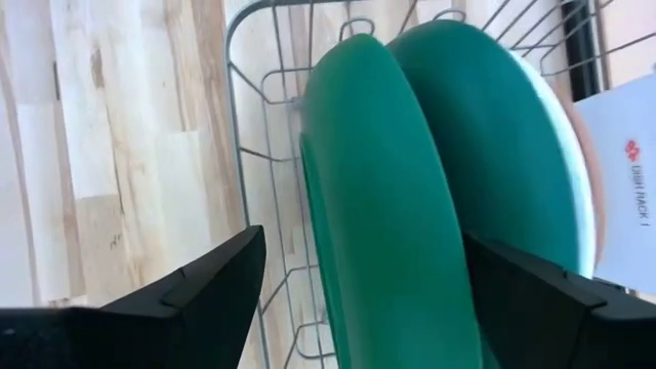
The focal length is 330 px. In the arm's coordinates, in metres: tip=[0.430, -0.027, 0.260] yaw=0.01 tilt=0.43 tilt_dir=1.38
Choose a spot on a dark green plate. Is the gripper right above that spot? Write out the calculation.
Dark green plate: at (391, 251)
Spot straight below the gripper: (363, 242)
Error right in the image ≈ 0.005 m
Error up in the image ≈ -0.001 m
Image right, in the arm's axes = (cos(yaw), sin(yaw)) = (cos(0.01), sin(0.01)) = (1.000, 0.010)
Image up, in the arm's axes = (-sin(yaw), cos(yaw)) = (-0.010, 1.000)
Move = error right × image right + error up × image up = 0.005 × (1.000, 0.010) + (-0.001) × (-0.010, 1.000) = (0.005, -0.001) m
Target = tip + move = (0.430, -0.027) + (0.005, -0.001) = (0.435, -0.028) m
Length of the move = √(0.005² + (-0.001)²) = 0.005 m
Lined up (within 0.02 m)? 0.005 < 0.02, so yes
